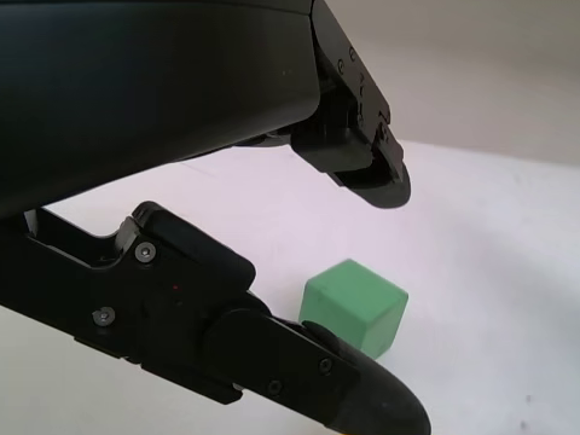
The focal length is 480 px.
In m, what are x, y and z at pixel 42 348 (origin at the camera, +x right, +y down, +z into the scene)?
(-0.148, 0.079, 0.279)

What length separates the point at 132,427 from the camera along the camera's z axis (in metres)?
0.243

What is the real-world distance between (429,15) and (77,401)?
0.475 metres

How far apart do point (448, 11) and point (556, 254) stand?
26.9 cm

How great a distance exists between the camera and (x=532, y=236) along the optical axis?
1.363ft

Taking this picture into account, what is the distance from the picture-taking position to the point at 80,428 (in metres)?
0.239

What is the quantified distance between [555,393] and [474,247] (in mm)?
137

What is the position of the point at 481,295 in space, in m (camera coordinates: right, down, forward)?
(0.141, 0.057, 0.351)

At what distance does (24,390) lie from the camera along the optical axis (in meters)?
0.253

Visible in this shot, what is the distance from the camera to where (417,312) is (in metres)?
0.333

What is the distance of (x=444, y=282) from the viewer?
361 millimetres

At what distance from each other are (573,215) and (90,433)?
43.9 centimetres

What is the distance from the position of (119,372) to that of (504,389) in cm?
22.9

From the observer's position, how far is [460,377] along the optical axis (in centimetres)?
29.1

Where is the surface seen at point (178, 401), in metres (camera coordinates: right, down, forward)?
(-0.062, 0.101, 0.259)

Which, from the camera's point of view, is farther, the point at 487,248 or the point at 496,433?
the point at 487,248

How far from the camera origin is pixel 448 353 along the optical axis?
1.002 ft

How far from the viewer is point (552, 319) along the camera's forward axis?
33.7 centimetres

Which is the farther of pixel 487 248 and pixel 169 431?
pixel 487 248

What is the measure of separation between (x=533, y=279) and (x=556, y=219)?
103 millimetres
